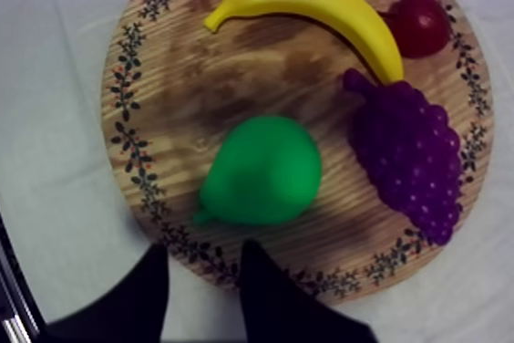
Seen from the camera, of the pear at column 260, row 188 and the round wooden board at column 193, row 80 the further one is the round wooden board.
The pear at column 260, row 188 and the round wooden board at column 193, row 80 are 10 centimetres apart.
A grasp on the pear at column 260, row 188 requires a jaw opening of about 6 centimetres.
